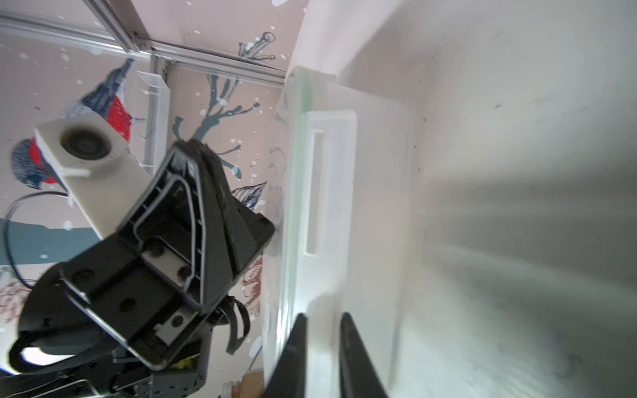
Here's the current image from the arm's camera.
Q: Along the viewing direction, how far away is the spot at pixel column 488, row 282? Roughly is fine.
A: About 9 centimetres.
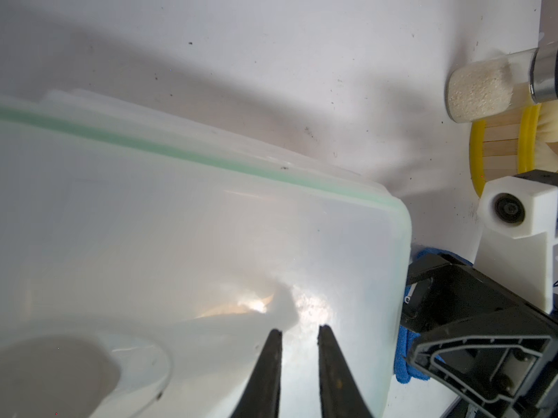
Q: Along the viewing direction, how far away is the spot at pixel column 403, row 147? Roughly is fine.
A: About 24 centimetres.
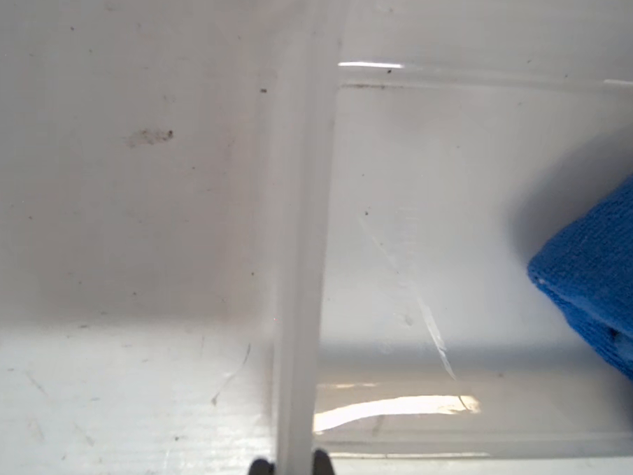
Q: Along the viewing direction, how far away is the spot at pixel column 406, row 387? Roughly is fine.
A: About 15 centimetres.
